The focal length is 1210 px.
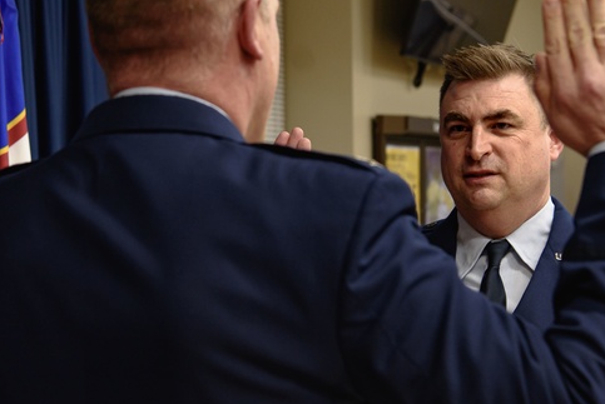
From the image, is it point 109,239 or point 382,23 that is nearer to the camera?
point 109,239

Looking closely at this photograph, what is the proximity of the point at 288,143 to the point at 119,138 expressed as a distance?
0.51 meters

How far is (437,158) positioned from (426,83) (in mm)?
403

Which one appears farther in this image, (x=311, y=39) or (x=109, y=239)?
(x=311, y=39)

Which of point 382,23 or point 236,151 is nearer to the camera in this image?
point 236,151

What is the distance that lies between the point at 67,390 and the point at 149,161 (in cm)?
21

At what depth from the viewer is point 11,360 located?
1042 millimetres

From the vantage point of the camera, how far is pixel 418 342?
3.07 ft

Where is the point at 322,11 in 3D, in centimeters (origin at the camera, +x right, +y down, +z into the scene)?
(9, -82, 524)

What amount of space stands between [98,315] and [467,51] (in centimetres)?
128

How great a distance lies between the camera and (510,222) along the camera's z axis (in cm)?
199

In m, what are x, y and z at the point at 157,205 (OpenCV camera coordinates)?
(-0.12, 0.00, 1.02)

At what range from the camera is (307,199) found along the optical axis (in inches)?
39.2

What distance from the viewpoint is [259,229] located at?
99 centimetres

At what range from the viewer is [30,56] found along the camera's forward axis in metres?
3.71

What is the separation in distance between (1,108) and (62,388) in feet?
6.39

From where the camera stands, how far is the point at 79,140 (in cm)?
110

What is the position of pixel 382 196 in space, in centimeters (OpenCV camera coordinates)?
(7, 0, 99)

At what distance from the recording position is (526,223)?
199 centimetres

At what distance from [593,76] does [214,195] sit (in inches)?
12.9

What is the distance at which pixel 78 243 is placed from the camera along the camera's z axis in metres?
1.03
